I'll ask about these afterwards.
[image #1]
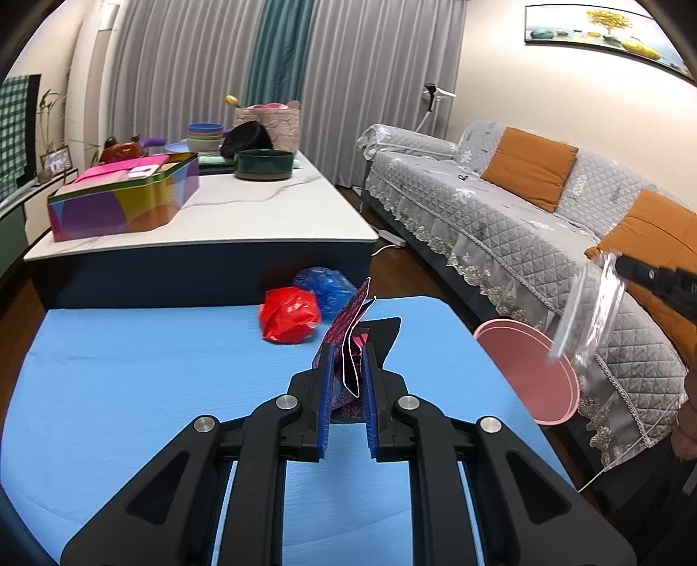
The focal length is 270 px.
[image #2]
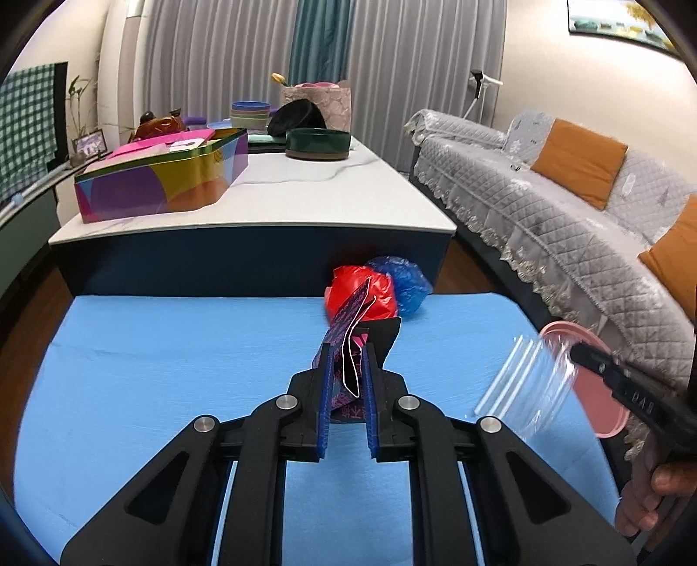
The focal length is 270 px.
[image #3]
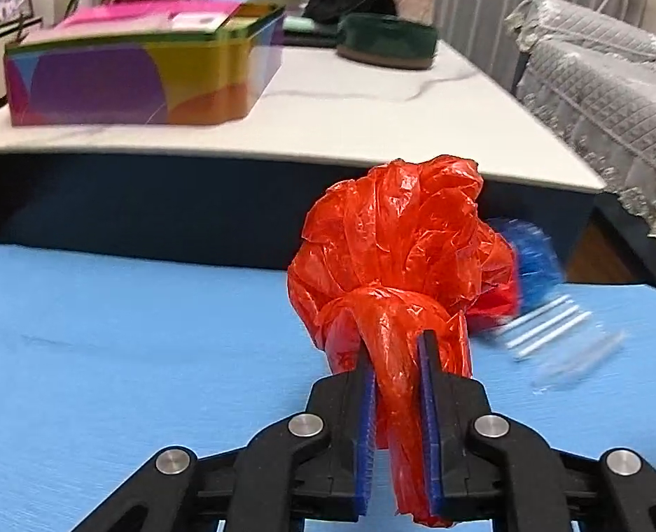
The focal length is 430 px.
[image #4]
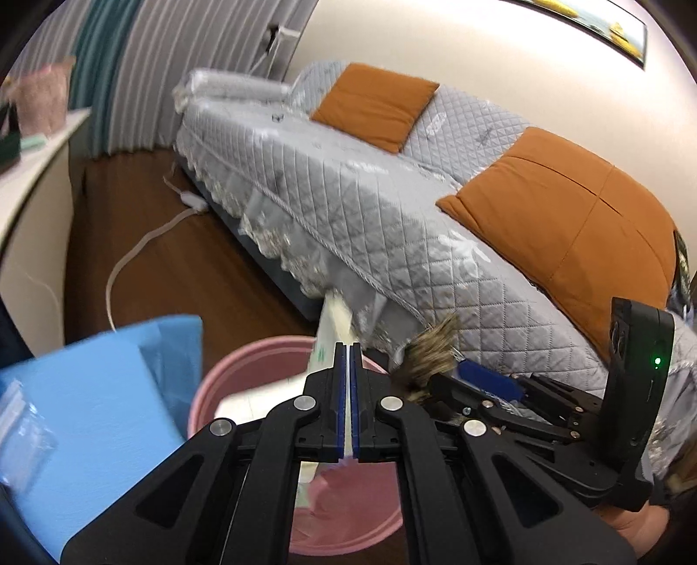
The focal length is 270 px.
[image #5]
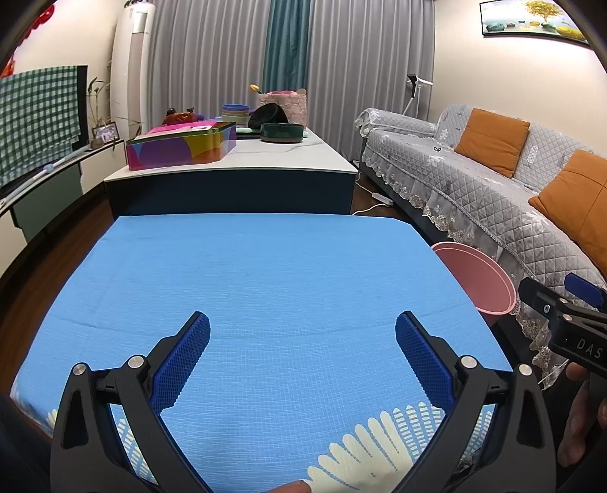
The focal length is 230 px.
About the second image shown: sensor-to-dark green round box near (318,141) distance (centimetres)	48.8
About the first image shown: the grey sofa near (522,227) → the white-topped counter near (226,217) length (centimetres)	73.3
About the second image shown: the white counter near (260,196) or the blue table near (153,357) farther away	white counter
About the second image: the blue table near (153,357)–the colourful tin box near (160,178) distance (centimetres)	19.9
